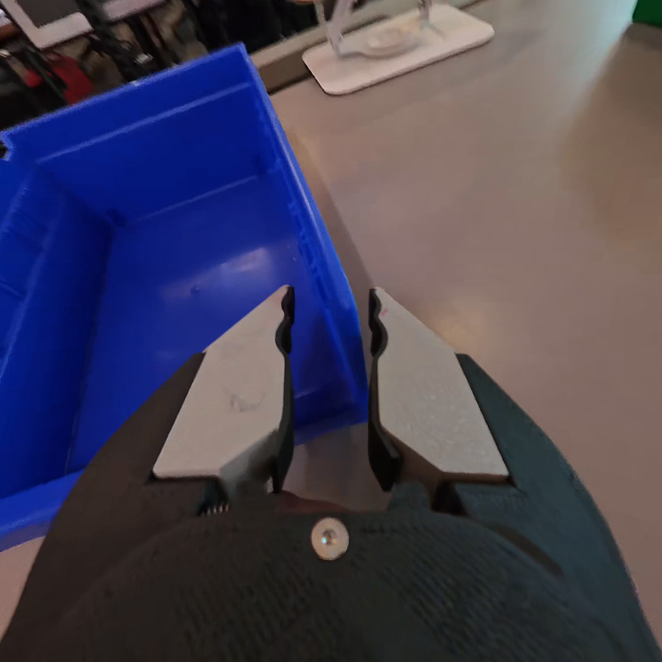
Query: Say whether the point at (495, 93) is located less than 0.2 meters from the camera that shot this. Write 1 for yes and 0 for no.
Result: 0
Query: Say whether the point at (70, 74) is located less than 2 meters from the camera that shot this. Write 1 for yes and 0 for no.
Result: 0
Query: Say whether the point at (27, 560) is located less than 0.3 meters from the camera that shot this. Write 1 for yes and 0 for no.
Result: 1
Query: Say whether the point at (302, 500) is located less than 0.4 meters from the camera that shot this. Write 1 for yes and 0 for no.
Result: 1
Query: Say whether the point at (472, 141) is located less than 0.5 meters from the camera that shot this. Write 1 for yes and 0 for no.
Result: 1
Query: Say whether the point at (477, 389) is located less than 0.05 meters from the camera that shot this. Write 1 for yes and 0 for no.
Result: 0
